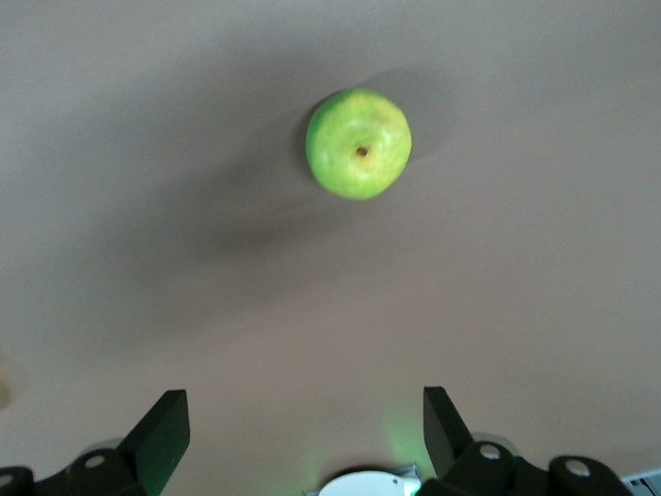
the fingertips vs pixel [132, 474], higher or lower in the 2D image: higher
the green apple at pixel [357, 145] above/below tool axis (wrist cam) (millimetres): 119 up
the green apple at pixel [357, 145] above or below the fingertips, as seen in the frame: above
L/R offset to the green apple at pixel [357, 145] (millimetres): 30 to the right
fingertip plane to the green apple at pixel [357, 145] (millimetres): 135
